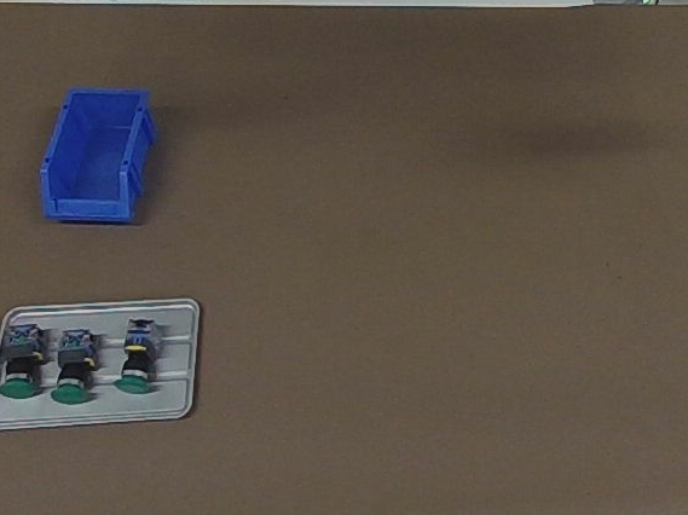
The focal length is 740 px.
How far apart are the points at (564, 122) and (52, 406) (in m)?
0.77
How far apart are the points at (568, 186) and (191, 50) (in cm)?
61.6
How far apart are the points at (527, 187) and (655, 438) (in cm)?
35.3
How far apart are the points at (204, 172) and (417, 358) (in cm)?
39.3
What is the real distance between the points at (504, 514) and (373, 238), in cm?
36.3
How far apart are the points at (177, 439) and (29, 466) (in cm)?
15.9
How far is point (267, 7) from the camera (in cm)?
123.5
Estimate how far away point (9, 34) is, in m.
1.19
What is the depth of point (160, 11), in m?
1.23
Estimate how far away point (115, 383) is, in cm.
86.3
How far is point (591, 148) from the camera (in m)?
1.08
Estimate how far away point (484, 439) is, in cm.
84.2
